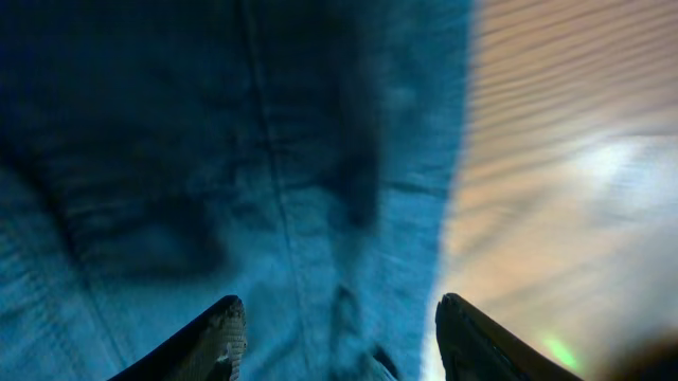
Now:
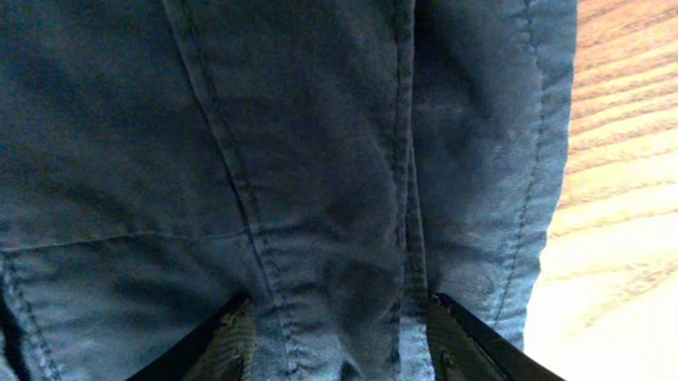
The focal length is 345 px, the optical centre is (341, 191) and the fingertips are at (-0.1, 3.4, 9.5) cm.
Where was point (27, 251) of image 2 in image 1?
[96, 212]
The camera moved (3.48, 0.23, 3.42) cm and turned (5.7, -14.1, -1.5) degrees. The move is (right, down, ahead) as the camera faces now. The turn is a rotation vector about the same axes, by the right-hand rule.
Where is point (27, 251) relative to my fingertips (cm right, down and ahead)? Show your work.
In image 1: (96, 212)
Lens distortion: small
Corrected for the turn = (96, 212) rotated by (-5.7, 14.1, 1.5) degrees = (204, 237)
Disparity in x = 204 - 27 = 177 px
Pixels from centre = 204 - 341 = -137 px
Depth = (focal length × move right - pixels from centre × move ahead) / disparity = (345 × 3.48 - (-137) × 3.42) / 177 = (1200.6 - (-468.54)) / 177 = 1669.14 / 177 = 9.4 cm
Right of the camera = (x - centre x) × depth / focal length = (27 - 341) × 9.4 / 345 = -8.6 cm
Down from the camera = (y - centre y) × depth / focal length = (251 - 191) × 9.4 / 345 = 1.6 cm
From the fingertips = (right, down, depth) - fingertips = (-8.6, 1.6, 9.4) - (-0.1, 3.4, 9.5) = (-8.5, -1.8, -0.1) cm
Between the fingers? no
